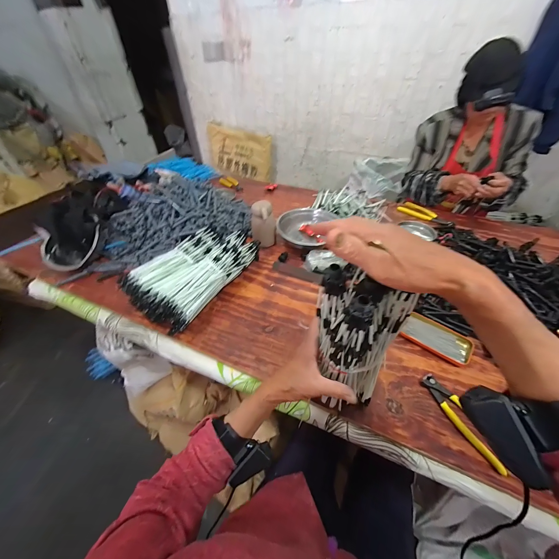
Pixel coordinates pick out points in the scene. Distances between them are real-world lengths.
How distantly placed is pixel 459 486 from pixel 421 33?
2001mm

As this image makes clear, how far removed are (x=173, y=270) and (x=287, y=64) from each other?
180.1cm

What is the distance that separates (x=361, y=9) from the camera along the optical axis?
1.41m

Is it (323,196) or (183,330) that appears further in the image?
(323,196)

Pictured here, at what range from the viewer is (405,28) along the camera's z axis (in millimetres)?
1368

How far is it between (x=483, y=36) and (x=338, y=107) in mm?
787

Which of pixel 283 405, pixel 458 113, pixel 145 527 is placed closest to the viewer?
pixel 145 527

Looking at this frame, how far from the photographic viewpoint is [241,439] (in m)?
0.37

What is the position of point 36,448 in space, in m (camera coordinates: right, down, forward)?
(-1.204, 0.838, 1.212)

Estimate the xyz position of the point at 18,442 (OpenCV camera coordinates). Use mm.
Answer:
(-1314, 818, 1231)

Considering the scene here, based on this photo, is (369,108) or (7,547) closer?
(7,547)

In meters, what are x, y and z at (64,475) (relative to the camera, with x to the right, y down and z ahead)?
(-1.078, 0.983, 1.230)

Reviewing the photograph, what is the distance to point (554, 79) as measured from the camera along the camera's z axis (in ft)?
3.79

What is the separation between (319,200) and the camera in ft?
3.52

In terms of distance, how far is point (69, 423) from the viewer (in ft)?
4.17

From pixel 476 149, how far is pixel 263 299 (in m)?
1.17

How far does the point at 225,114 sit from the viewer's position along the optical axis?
2.09 m

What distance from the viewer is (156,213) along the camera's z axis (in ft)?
2.98

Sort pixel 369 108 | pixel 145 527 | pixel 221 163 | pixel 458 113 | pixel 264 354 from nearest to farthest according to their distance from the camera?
pixel 145 527
pixel 264 354
pixel 458 113
pixel 369 108
pixel 221 163

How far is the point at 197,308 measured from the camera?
1.968 feet

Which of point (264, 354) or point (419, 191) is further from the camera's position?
point (419, 191)

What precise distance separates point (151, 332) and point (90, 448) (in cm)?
120.5

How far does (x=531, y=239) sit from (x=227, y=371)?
44.53 inches
